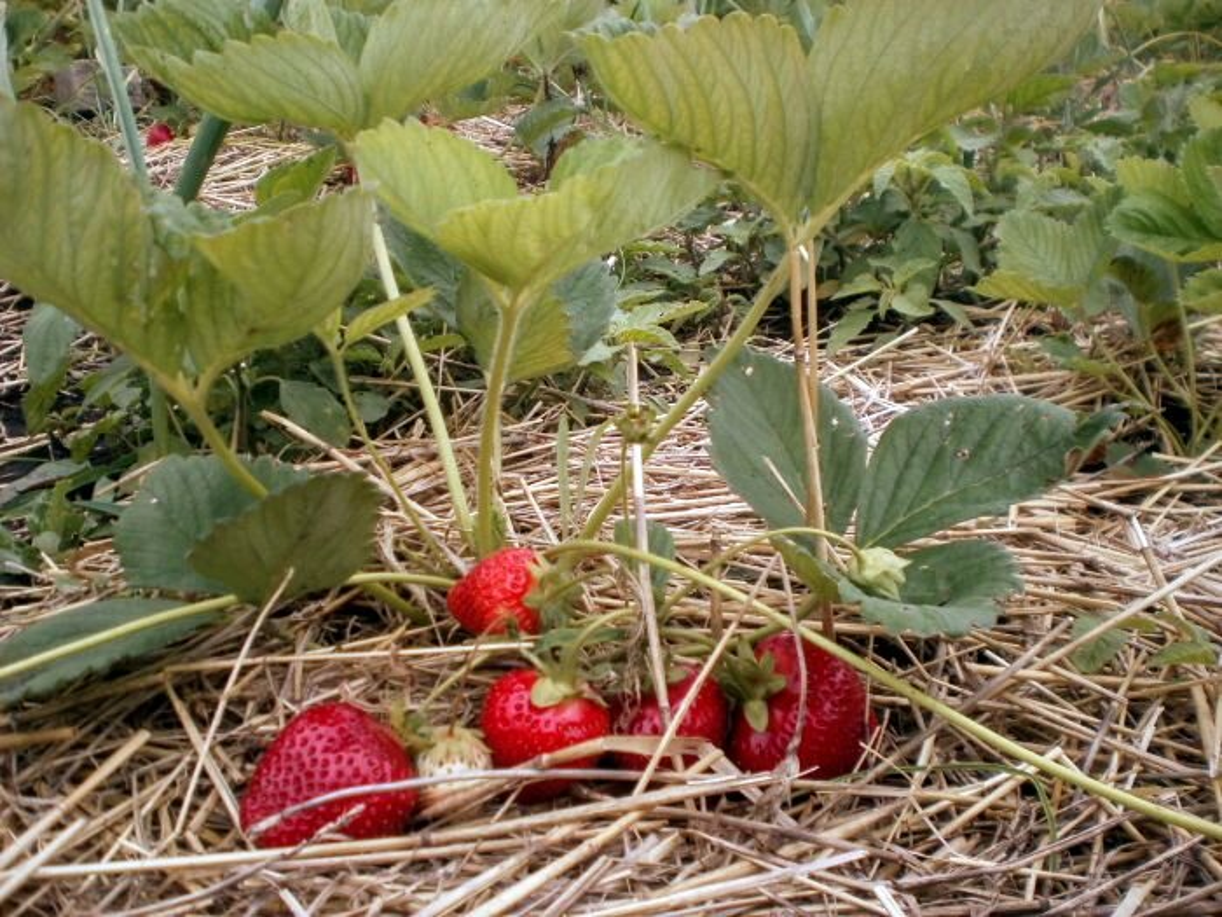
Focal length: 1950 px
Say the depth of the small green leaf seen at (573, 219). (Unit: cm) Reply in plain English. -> The distance between the lens and the small green leaf seen at (573, 219) is 38.5 centimetres.
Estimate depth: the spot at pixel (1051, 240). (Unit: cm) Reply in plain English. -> The range from the camera to the spot at pixel (1051, 240) is 58.9 centimetres.
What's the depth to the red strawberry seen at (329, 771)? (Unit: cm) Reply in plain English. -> Seen from the camera, the red strawberry seen at (329, 771) lies at a depth of 39.9 centimetres.
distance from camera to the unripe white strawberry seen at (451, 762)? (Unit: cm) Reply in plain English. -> Seen from the camera, the unripe white strawberry seen at (451, 762) lies at a depth of 40.8 centimetres.
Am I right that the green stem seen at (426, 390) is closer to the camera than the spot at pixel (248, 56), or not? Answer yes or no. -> No
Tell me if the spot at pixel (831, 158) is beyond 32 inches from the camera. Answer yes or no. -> No
